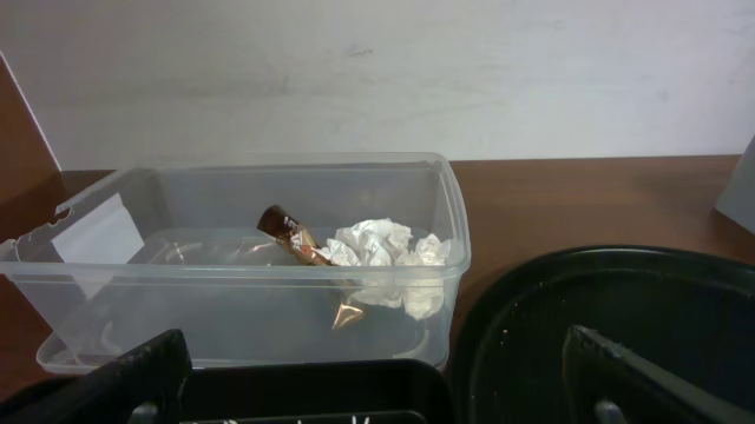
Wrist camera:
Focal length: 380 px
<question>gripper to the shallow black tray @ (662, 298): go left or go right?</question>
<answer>right</answer>
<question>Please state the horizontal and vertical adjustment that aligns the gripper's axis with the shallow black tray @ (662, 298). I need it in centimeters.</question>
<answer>25.2 cm right, 14.4 cm down</answer>
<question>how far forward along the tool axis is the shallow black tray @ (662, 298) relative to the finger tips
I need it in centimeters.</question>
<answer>19.8 cm</answer>
